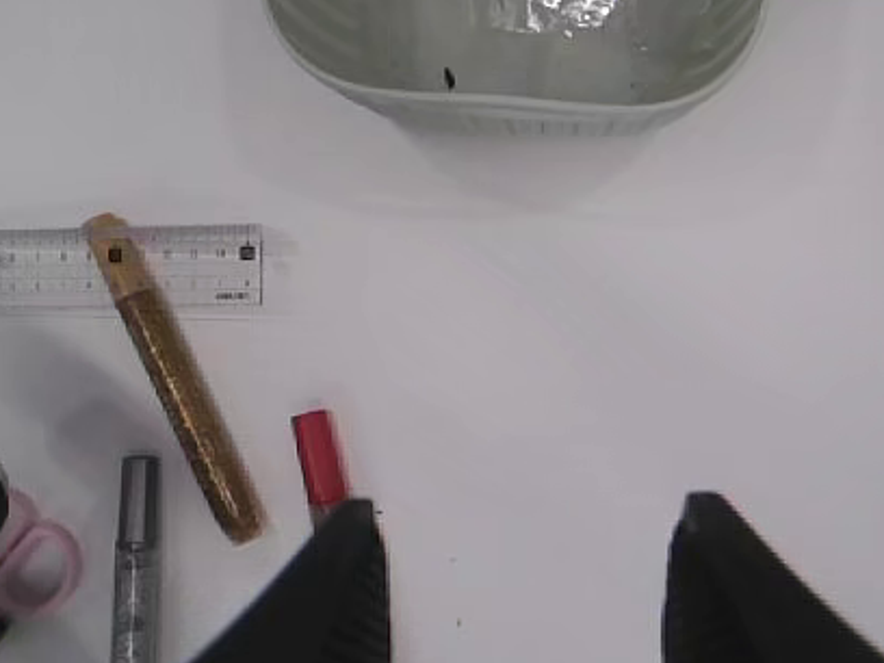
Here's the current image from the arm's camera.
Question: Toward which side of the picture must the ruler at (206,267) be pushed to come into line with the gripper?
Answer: Right

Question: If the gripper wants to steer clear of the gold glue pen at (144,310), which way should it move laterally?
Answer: Right

